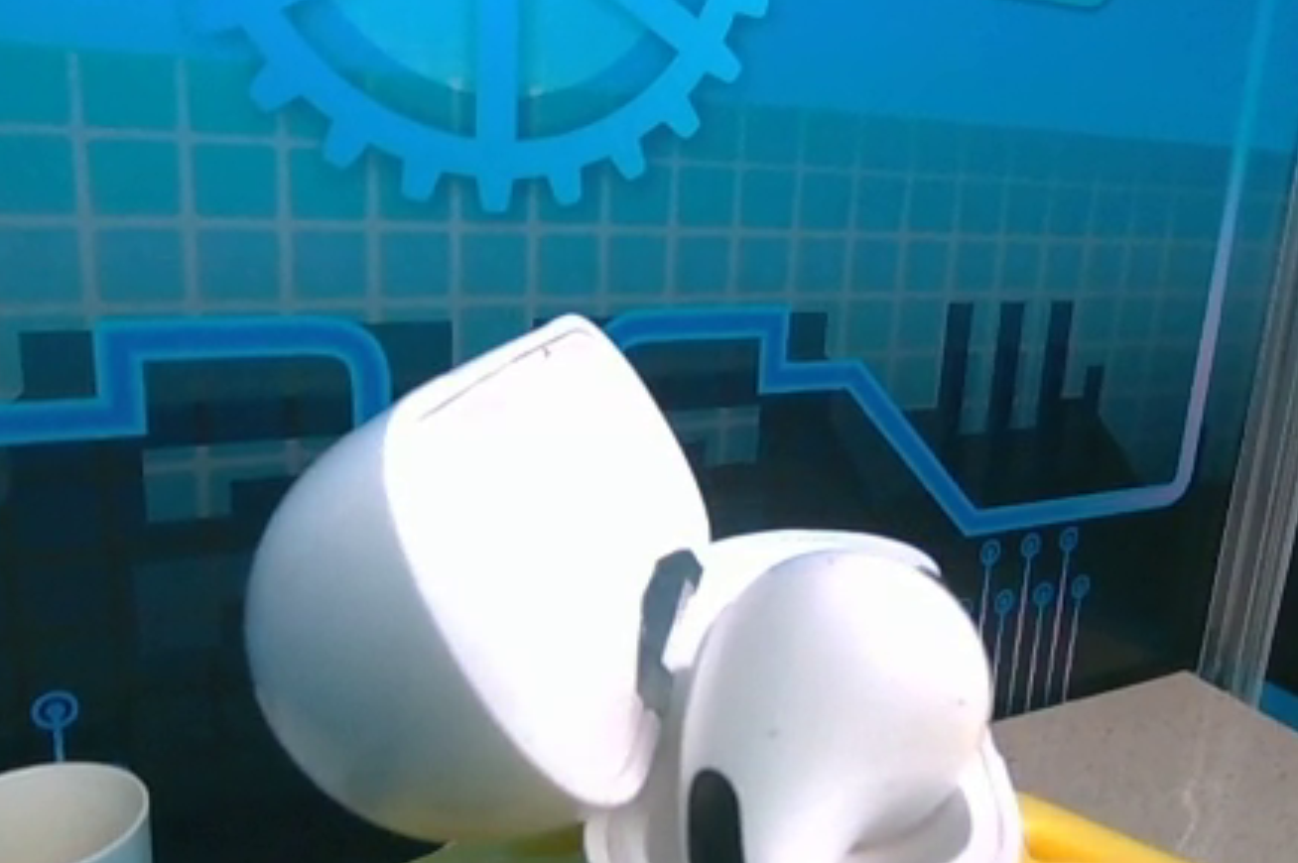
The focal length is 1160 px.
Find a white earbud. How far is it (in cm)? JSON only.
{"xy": [835, 715], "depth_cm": 5.3}
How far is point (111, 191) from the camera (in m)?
0.47
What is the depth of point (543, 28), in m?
0.54
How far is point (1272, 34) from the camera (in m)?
0.80
